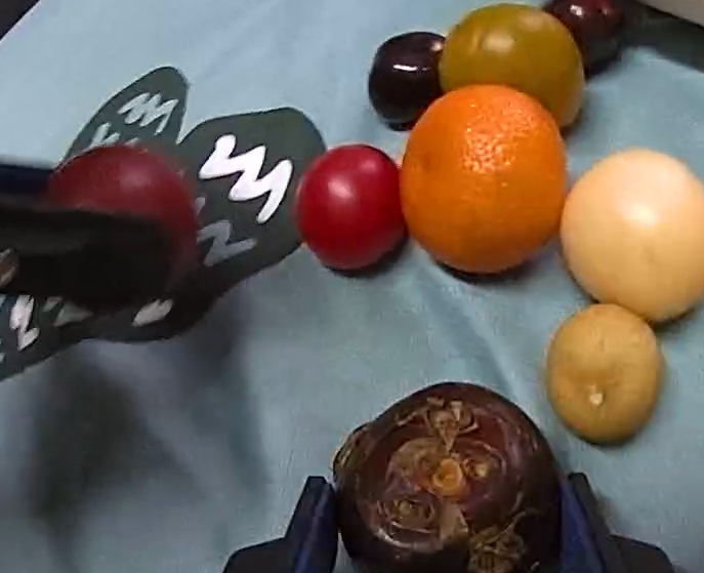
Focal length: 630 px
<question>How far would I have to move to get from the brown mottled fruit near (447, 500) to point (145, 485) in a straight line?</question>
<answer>~9.3 centimetres</answer>
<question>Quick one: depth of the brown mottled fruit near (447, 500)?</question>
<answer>~10.7 centimetres</answer>
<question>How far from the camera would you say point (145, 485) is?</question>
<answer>~16.0 centimetres</answer>
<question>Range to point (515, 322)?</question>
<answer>~14.7 centimetres</answer>
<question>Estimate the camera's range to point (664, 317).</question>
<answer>~12.0 centimetres</answer>
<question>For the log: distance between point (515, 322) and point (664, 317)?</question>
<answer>~3.7 centimetres</answer>
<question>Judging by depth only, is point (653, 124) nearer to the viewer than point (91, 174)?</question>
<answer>no</answer>
